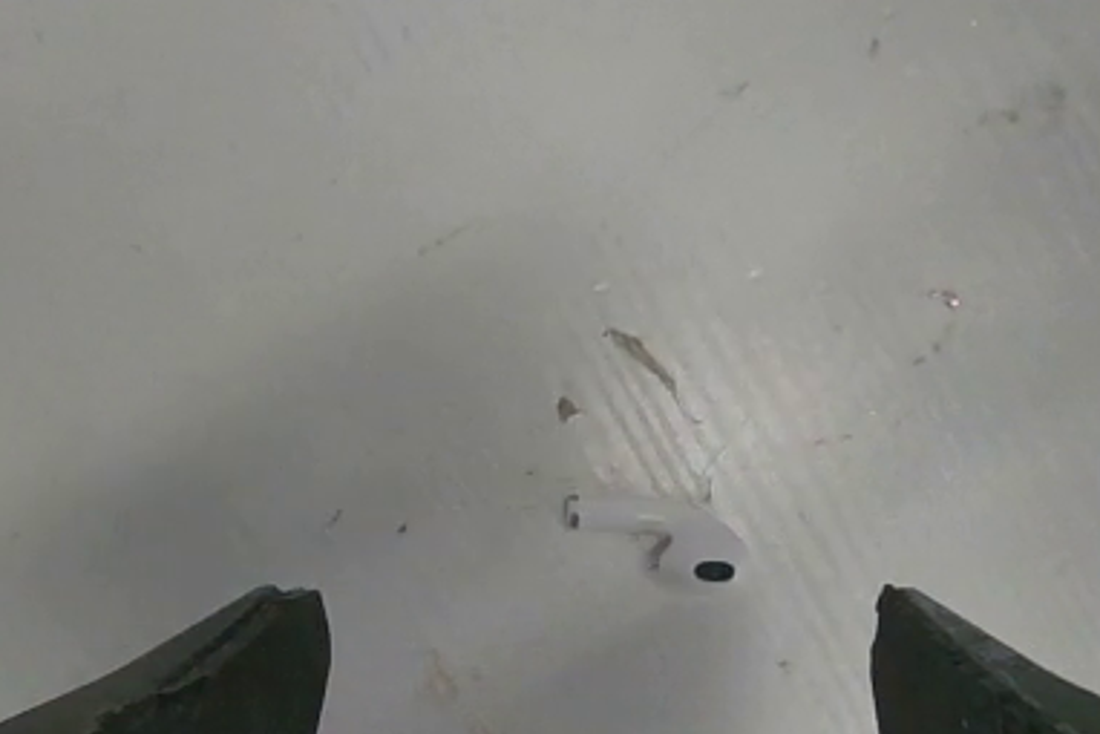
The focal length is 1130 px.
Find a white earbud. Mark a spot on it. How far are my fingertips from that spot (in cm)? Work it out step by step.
Where the fingertips would meet: at (592, 612), depth ≈ 14.9 cm
White earbud: at (701, 551), depth ≈ 20.0 cm
Forward = object depth - fingertip depth = 20.0 - 14.9 = 5.1 cm
Right of the fingertips ≈ 1.9 cm
Down from the fingertips ≈ -0.5 cm
Total distance = √(forward² + right² + down²) = √(5.1² + 1.9² + (-0.5)²) = 5.5 cm
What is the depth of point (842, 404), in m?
0.202
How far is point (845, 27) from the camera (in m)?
0.202
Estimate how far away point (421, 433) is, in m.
0.197
